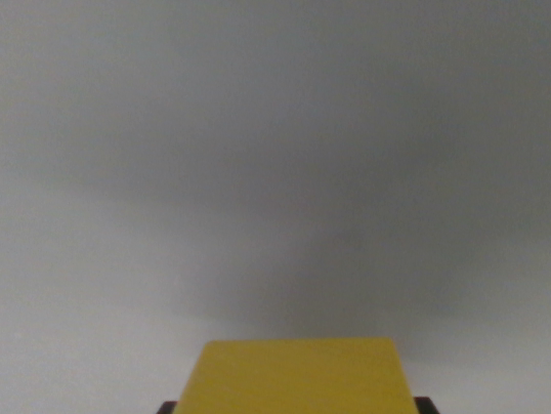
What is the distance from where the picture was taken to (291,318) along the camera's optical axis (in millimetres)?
179

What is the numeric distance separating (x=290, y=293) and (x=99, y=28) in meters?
0.089

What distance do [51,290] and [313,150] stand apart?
0.084 meters

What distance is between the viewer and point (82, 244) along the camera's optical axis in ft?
0.586

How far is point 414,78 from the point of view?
0.550ft

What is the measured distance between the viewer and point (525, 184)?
0.170 meters

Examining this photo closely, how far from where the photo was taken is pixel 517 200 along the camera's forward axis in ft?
0.560

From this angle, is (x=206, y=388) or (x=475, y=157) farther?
(x=475, y=157)

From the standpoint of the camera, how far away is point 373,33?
0.546 feet

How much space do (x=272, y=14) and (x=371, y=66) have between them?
30 mm

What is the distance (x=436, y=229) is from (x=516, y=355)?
43mm

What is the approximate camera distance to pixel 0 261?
7.11 inches

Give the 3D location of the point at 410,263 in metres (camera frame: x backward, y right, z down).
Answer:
(-0.175, 0.038, 0.016)

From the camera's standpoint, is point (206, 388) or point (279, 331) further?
point (279, 331)

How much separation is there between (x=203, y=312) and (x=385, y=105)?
0.077 m

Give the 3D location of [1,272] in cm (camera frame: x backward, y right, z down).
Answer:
(-18.1, -7.7, 1.8)

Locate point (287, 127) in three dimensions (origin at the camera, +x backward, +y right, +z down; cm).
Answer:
(-17.1, 0.3, -2.2)

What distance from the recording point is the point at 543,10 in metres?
0.163

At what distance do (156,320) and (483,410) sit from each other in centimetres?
9.8

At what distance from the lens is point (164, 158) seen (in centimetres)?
17.4
